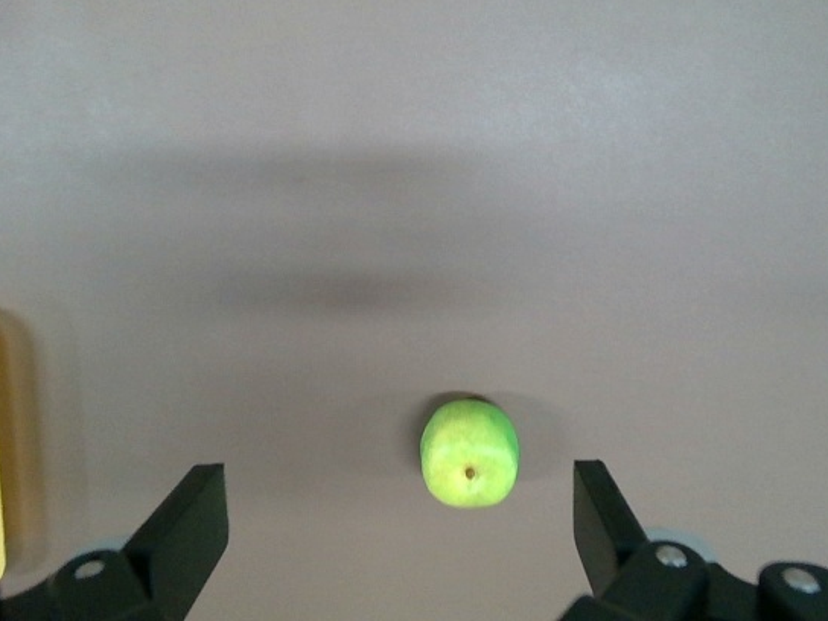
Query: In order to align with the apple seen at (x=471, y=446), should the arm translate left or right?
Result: For the apple seen at (x=471, y=446), it's right.
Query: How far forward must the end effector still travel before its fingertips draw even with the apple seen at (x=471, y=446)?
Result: The apple seen at (x=471, y=446) is 268 mm ahead.
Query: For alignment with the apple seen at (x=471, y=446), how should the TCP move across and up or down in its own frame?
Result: Shift 38 mm right and 114 mm down.
